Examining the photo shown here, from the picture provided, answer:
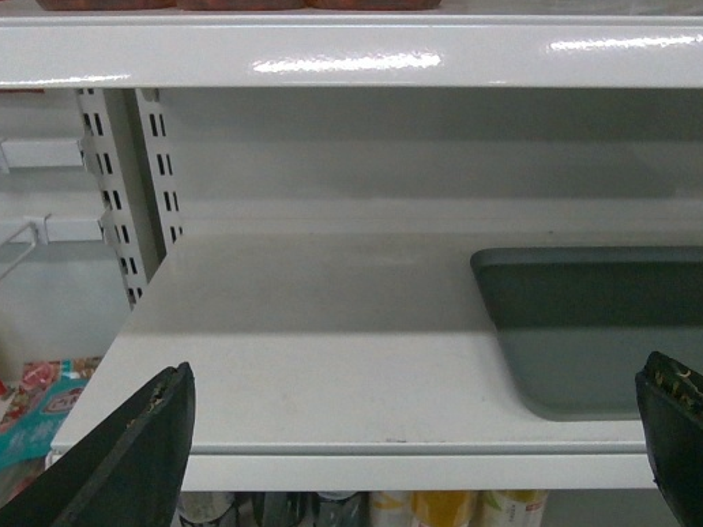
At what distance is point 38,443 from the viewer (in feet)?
2.142

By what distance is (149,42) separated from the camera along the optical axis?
0.267 meters

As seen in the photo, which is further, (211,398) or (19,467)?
(19,467)

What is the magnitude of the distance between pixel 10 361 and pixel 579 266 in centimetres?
76.6

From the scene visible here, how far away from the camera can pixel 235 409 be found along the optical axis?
1.456ft

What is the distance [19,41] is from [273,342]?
1.053 ft

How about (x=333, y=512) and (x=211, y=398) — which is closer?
(x=211, y=398)

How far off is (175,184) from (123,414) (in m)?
0.615

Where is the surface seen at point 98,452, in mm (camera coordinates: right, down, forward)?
(-35, 26, 76)

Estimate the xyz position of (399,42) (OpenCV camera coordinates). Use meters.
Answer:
(0.023, -0.106, 0.263)

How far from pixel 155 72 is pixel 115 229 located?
1.527 feet

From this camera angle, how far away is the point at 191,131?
628mm

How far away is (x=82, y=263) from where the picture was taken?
0.711 metres

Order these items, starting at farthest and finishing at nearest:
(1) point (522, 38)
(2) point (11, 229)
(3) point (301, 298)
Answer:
(2) point (11, 229), (3) point (301, 298), (1) point (522, 38)

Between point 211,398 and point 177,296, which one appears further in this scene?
point 177,296

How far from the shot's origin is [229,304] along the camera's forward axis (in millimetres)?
571

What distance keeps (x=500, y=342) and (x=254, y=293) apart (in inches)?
10.11

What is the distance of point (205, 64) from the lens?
27.2 cm

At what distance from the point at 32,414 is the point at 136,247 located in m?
0.251

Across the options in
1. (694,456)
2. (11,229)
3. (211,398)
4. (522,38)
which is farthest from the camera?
(11,229)

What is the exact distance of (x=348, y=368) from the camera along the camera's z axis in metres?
0.482

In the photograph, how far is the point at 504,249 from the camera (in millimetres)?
622

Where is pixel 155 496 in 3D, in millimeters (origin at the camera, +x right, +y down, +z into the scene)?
(-31, 37, 87)
